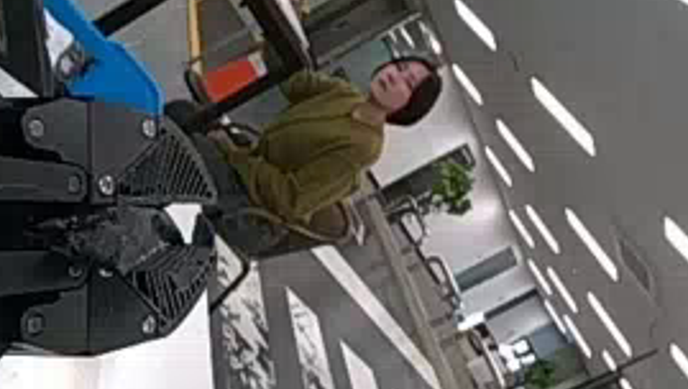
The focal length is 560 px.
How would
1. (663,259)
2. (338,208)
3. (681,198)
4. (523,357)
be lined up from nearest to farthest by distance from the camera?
(338,208) → (681,198) → (663,259) → (523,357)

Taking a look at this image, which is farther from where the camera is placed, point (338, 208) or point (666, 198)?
point (666, 198)

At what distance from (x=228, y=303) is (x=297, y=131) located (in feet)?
3.883

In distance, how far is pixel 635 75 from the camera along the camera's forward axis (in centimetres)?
393.5

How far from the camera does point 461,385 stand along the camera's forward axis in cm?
718.0

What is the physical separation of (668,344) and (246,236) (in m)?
5.920

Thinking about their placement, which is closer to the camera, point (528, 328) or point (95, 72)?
point (95, 72)

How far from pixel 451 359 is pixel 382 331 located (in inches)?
93.66

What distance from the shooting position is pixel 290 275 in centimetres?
371.0

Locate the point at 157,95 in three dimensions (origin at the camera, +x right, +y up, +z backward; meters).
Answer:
(-0.226, 0.120, -0.704)

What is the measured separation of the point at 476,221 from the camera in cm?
832.4

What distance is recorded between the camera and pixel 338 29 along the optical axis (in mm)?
8555

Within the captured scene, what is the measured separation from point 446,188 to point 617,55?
4287mm

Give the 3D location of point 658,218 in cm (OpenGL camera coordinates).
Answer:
(280.2, -21.2, -471.0)

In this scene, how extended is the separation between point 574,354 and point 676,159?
5.171 metres

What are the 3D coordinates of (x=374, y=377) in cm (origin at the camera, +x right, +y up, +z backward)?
(24.7, -144.3, -430.7)

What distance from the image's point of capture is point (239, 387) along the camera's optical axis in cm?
229.6

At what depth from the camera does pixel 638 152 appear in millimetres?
4499

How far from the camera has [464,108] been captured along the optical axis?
27.305 ft

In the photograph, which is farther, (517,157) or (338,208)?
(517,157)

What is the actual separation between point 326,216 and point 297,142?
1.034ft

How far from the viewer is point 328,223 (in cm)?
195.8

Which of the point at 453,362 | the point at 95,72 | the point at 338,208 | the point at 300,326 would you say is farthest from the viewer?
the point at 453,362
